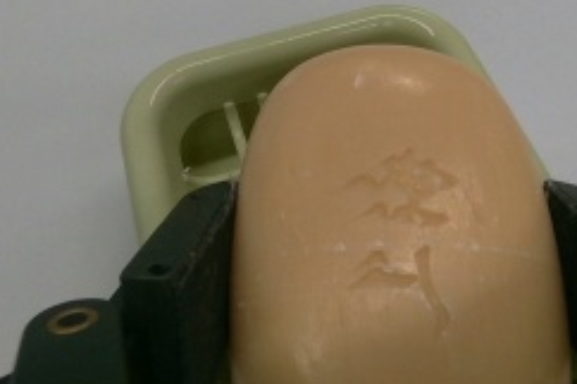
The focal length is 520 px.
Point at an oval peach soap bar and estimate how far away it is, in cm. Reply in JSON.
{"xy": [401, 370], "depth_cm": 6.8}
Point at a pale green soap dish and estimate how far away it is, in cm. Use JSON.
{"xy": [196, 98], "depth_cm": 12.4}
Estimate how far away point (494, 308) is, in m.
0.07
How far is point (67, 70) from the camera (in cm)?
16.0
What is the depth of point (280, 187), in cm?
8.1
